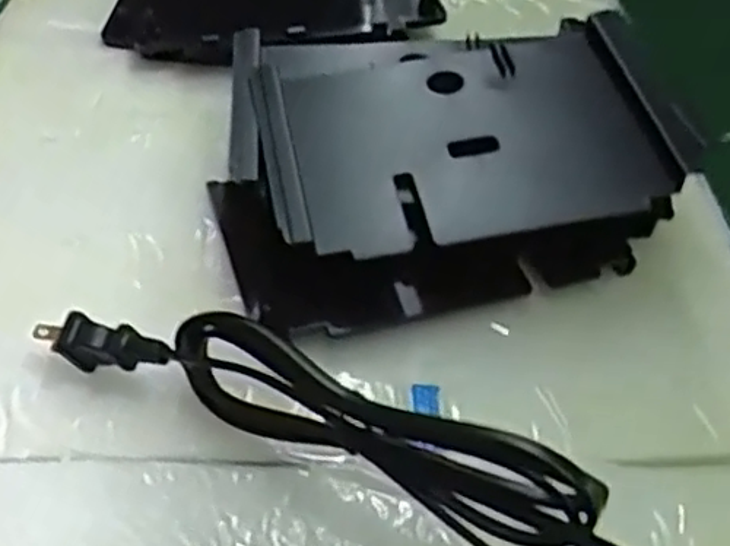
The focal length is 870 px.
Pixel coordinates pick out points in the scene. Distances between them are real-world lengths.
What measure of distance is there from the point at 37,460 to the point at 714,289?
0.304 meters

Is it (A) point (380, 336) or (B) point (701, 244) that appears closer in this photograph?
(A) point (380, 336)

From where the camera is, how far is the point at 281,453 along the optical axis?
0.336 metres

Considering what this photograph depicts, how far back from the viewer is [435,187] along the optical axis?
41.9cm

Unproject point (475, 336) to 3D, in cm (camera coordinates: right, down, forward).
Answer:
(4.9, 2.8, 38.5)

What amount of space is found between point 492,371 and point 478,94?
143 millimetres

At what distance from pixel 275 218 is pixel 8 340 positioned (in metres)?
0.125

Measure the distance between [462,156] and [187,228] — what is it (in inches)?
5.35

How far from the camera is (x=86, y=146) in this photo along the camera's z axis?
19.08 inches

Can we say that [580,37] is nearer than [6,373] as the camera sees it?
No

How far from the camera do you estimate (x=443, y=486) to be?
0.291 m

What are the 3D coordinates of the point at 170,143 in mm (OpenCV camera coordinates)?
(-104, -69, 466)

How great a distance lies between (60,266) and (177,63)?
16.4 centimetres

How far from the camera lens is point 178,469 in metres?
0.334

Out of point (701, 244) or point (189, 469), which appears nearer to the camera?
point (189, 469)

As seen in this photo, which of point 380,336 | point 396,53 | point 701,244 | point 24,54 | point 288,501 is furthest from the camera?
point 24,54

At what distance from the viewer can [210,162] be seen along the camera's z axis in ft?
1.474

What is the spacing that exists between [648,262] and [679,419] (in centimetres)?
9.1

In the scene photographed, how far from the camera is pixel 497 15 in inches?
23.30

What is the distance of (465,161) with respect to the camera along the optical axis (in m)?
0.403

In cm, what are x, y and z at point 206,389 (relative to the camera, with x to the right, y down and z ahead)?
(-6.2, 4.6, 34.2)

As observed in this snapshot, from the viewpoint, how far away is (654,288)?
1.355ft

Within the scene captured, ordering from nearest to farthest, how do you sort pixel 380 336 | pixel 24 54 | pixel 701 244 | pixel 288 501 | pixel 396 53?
pixel 288 501 → pixel 380 336 → pixel 701 244 → pixel 396 53 → pixel 24 54
